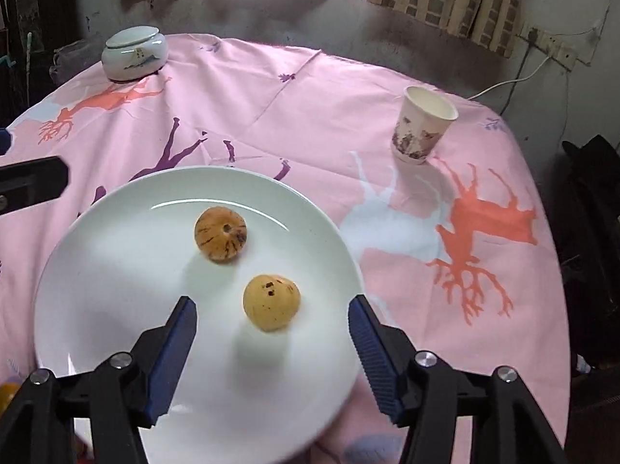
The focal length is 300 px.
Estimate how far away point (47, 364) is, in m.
0.151
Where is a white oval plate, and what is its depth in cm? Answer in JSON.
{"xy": [254, 397], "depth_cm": 17.9}
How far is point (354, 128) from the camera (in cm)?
38.4
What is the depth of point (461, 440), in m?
0.149
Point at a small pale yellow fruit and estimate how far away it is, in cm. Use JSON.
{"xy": [271, 297], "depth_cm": 19.0}
